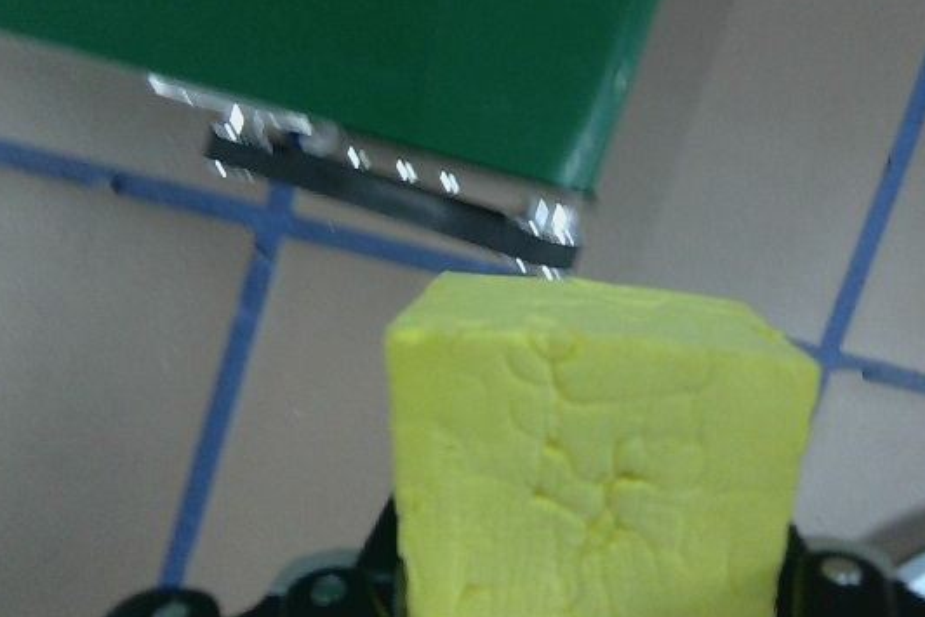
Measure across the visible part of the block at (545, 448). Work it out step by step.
Actual span ≈ 5.7 cm
Opposite edges: (395, 448), (804, 448)
Apparent span = 804 − 395 = 409 px
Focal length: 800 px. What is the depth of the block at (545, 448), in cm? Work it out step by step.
Depth = focal length × actual span / apparent span = 800 × 5.7 / 409 = 11.1 cm
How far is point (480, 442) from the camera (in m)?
0.111
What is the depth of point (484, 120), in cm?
24.6
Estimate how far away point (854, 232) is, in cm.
34.8
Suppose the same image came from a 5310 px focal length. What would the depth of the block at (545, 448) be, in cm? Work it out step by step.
Depth = focal length × actual span / apparent span = 5310 × 5.7 / 409 = 74.0 cm
